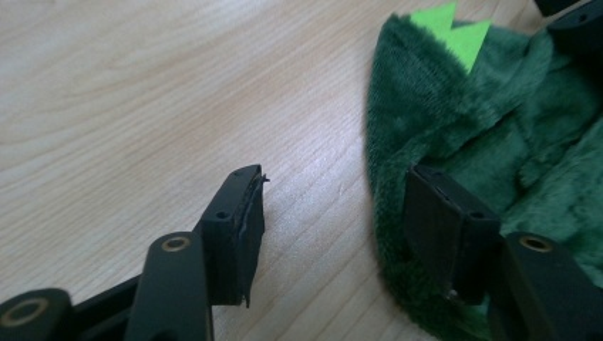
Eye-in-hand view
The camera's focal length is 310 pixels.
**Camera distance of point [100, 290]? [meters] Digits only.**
0.109

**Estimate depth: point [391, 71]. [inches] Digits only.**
5.3

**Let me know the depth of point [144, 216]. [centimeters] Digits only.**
11.8

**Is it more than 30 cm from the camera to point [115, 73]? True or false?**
false

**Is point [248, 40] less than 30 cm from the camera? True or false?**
true

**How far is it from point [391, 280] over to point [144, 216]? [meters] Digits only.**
0.096

